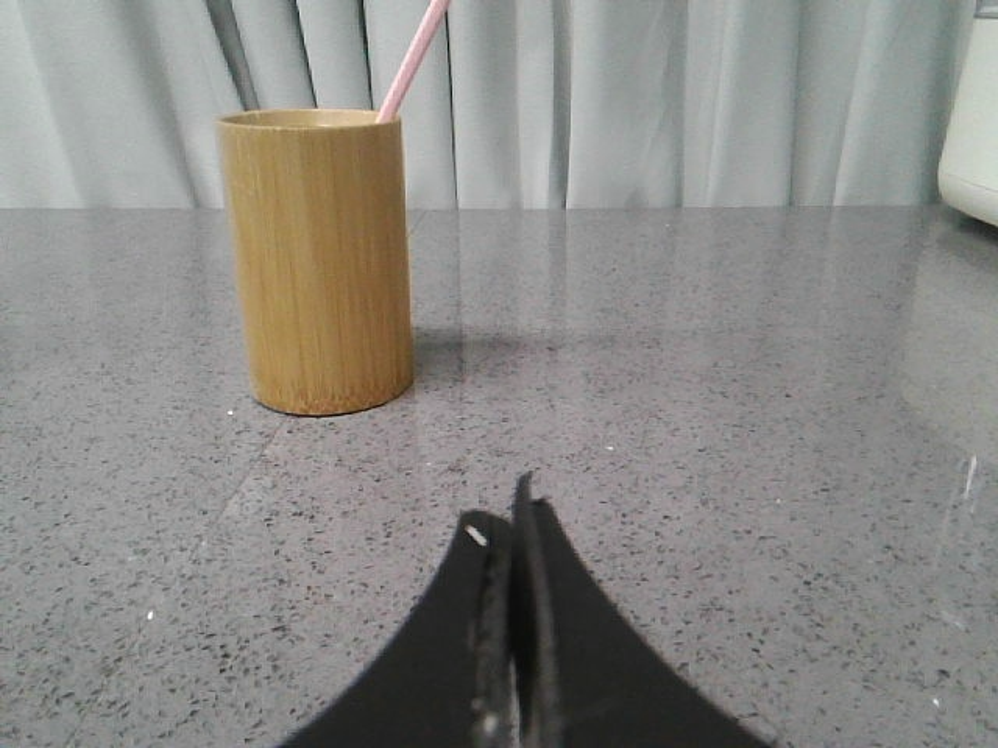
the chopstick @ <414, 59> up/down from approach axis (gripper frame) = Up: 7.4 centimetres.
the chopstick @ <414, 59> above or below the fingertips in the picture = Above.
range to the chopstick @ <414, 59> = 33.9 centimetres.
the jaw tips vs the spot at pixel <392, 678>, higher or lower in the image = Higher.
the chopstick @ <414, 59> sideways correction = Left: 4.0 centimetres.
